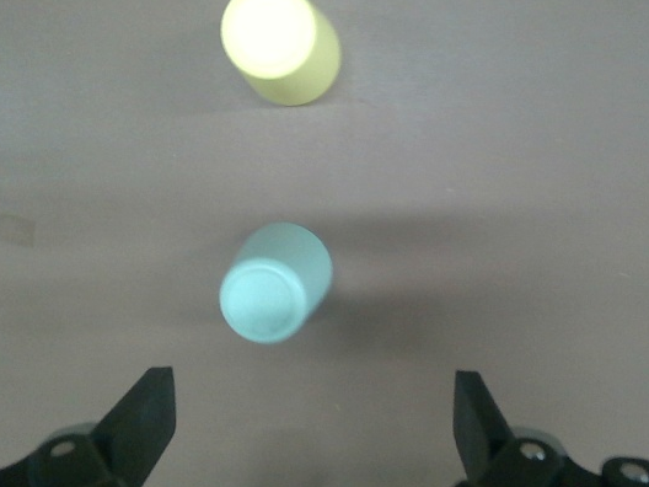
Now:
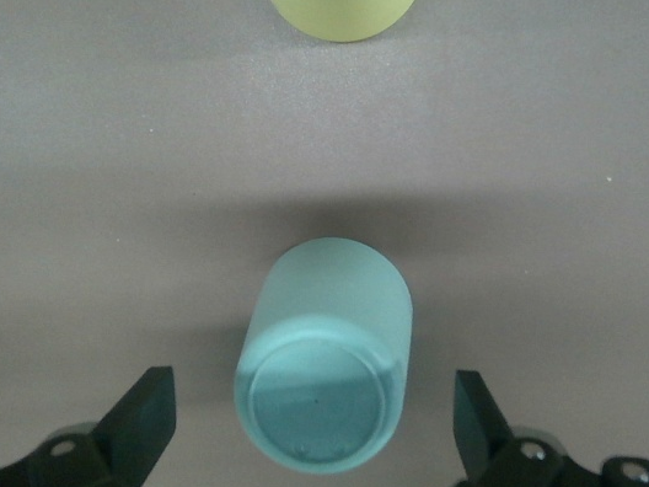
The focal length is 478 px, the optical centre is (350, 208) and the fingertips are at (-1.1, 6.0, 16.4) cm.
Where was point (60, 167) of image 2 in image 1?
[117, 179]
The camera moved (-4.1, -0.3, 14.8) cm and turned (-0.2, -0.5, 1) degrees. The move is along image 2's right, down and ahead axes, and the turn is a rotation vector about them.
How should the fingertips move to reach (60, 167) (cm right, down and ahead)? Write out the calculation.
Same point in image 1: (117, 179)
Lens distortion: small
Corrected for the turn = (117, 179) rotated by (0.2, 0.5, -1) degrees = (122, 181)
Parallax in x = 122 − 60 = 62 px
Pixels from centre = 122 − 350 = -228 px
Depth = (focal length × move right − pixels from centre × move ahead) ÷ parallax = (478 × (-4.1) − (-228) × 14.8) ÷ 62 = (-1959.8 − (-3374.4)) ÷ 62 = 1414.6 ÷ 62 = 22.8 cm
Right of the camera ≈ -14.1 cm
Down from the camera ≈ -2.0 cm
From the fingertips = (right, down, depth) − fingertips = (-14.1, -2.0, 22.8) − (-1.1, 6.0, 16.4) = (-13.0, -8.0, 6.4) cm
Is that point where the fingertips would close? no
